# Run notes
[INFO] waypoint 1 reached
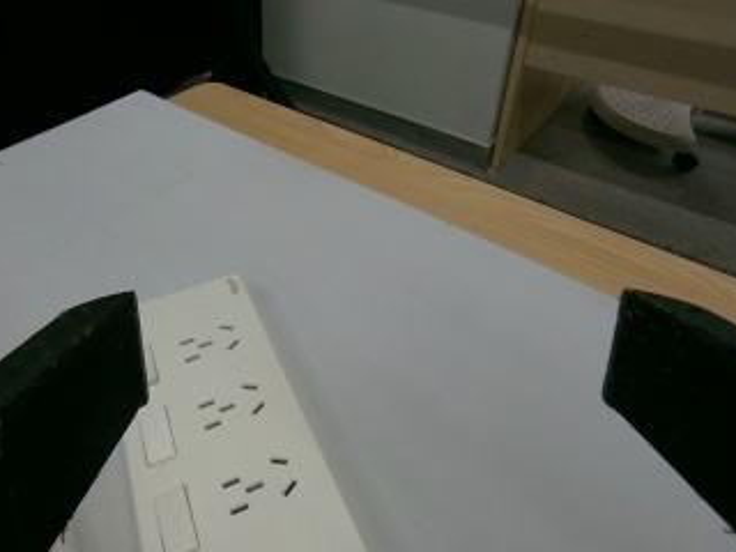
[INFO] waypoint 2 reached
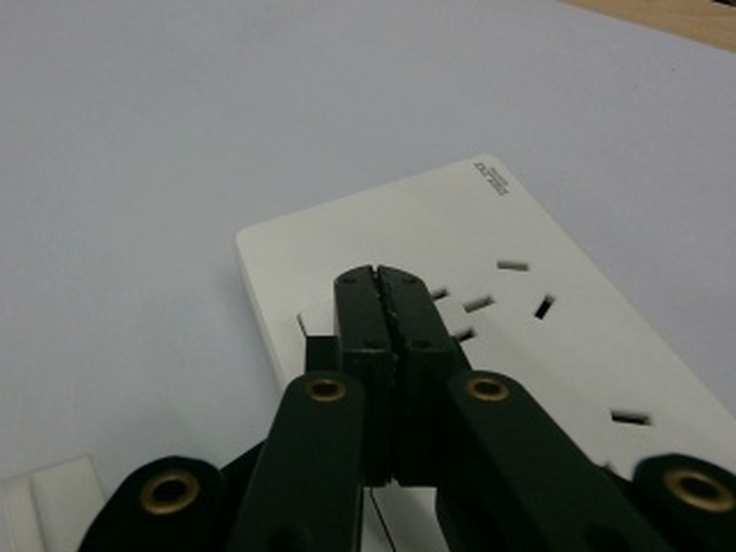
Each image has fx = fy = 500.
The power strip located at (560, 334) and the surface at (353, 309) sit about 58 mm from each other.
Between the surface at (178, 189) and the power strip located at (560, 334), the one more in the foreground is the power strip located at (560, 334).
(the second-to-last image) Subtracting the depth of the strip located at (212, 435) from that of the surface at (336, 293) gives 103 mm.
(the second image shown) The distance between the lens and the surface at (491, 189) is 150 mm.
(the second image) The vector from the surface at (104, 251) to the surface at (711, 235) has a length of 204 mm.
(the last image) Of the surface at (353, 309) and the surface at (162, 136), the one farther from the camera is the surface at (162, 136).
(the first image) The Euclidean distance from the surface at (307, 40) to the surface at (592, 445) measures 1618 mm.
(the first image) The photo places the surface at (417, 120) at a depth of 1577 mm.
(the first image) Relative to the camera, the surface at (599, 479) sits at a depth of 253 mm.
